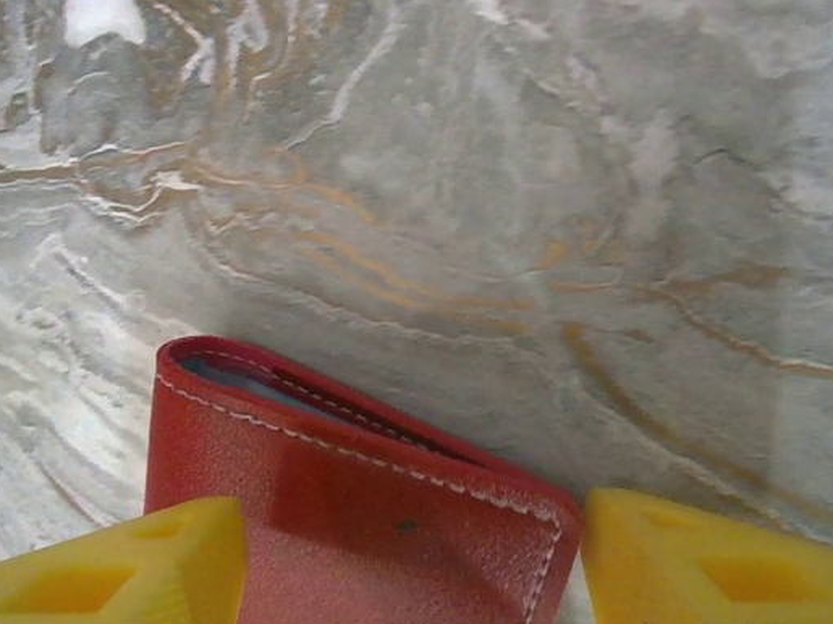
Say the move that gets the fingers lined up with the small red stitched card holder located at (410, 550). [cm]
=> left 0.1cm and down 0.3cm
